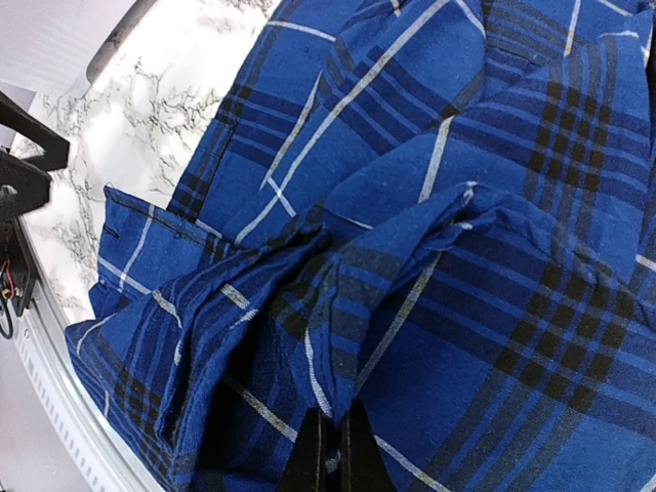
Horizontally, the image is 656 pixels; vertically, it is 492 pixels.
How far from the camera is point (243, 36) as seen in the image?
212 mm

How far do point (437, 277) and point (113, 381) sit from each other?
0.143 m

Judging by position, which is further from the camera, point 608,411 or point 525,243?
point 525,243

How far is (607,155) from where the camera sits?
10.7cm

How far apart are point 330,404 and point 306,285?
0.045 metres

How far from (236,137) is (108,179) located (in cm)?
13.8

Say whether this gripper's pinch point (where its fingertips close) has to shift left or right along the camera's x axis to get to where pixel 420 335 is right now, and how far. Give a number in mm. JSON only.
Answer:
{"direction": "right", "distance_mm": 33}

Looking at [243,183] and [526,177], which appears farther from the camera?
[243,183]

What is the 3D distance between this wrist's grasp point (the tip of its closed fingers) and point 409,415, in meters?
0.032

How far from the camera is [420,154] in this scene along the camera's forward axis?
0.129 m

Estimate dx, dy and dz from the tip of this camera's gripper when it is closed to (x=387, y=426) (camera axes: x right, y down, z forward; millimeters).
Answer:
(22, 11, 14)

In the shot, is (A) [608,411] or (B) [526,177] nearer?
(A) [608,411]

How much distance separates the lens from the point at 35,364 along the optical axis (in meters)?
0.277

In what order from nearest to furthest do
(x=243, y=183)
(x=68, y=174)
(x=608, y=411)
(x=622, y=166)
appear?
(x=608, y=411)
(x=622, y=166)
(x=243, y=183)
(x=68, y=174)

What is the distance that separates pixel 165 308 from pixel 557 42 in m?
0.218

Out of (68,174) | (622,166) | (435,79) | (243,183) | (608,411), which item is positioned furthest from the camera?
(68,174)

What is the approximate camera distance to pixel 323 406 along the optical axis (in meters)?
0.084

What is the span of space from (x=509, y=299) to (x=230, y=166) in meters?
0.152

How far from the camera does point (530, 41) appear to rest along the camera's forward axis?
0.435ft

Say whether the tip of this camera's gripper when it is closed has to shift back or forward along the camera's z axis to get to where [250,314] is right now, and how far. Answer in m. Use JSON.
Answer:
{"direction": "forward", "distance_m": 0.021}

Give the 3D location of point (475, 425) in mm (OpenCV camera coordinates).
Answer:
(49, 57, 93)

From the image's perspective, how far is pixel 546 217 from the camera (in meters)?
0.100

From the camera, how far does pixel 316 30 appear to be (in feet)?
0.567

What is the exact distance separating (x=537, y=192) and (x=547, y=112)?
0.032 metres

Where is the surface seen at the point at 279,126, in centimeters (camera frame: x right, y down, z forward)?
(-2.1, -6.2, 18.1)

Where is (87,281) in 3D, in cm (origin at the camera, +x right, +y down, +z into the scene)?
(-18.8, 3.1, 24.4)

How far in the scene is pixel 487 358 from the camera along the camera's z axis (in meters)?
0.099
